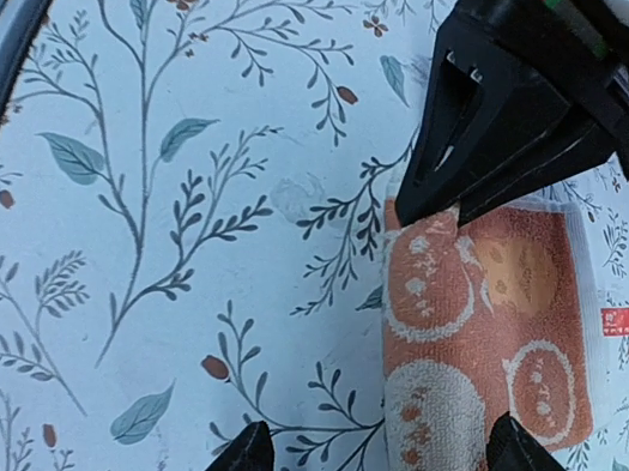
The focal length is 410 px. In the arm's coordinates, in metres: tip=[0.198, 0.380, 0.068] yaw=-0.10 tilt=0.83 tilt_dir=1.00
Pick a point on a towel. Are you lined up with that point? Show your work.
Towel: pixel (495, 340)
Going straight down, the gripper lands at: (311, 408)
Offset right in the picture ≈ 0.057 m
Offset up in the picture ≈ 0.024 m
Picture right, in the arm's axes = (cos(yaw), sin(yaw)) = (cos(-0.10), sin(-0.10)) = (0.995, -0.100)
Picture up, in the arm's axes = (-sin(yaw), cos(yaw)) = (0.100, 0.995)
Move = offset right × picture right + offset up × picture up = 0.057 × (0.995, -0.100) + 0.024 × (0.100, 0.995) = (0.059, 0.018) m
New position = tip + move = (0.198, 0.380) + (0.059, 0.018) = (0.257, 0.398) m
Length of the move = √(0.059² + 0.018²) = 0.062 m
Lined up (within 0.02 m)? 0.062 ≥ 0.02, so no
